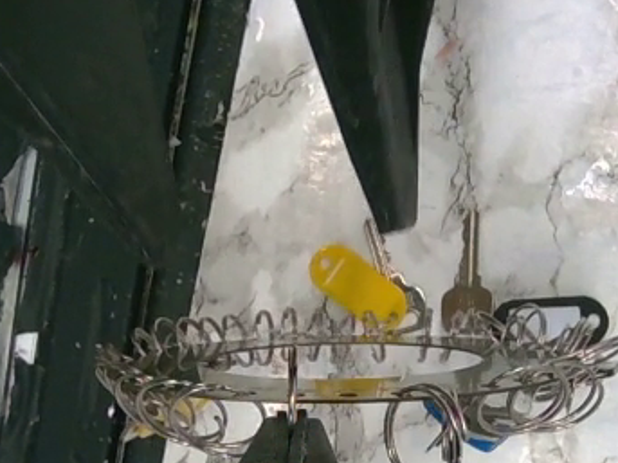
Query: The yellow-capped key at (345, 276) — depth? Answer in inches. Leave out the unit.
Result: 12
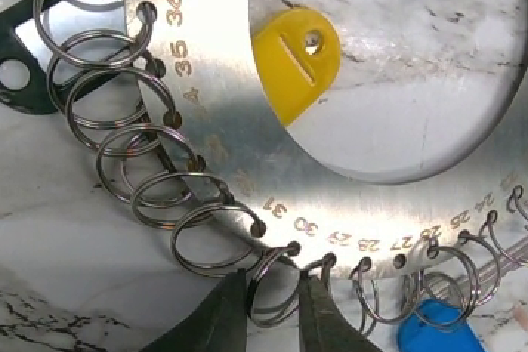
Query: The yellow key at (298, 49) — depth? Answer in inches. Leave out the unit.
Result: 5
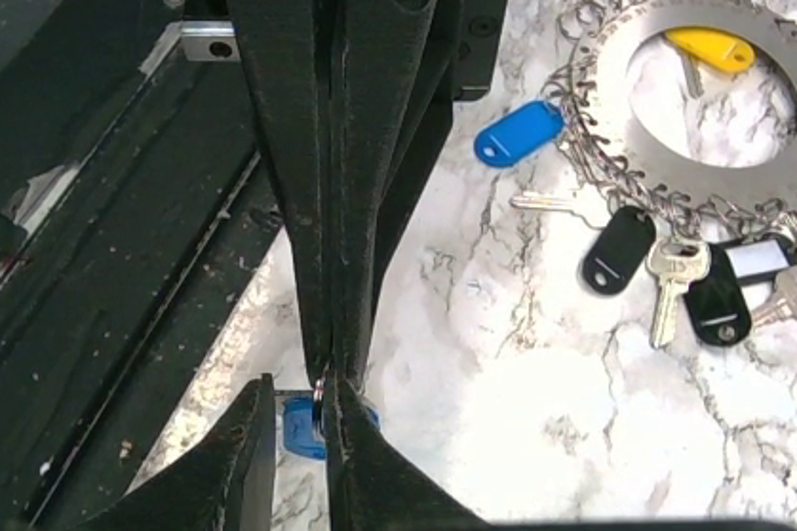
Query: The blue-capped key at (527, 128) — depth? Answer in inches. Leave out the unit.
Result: 14
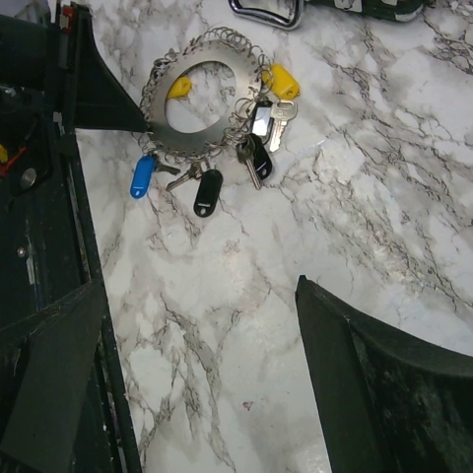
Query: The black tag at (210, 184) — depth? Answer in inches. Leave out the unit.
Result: 15
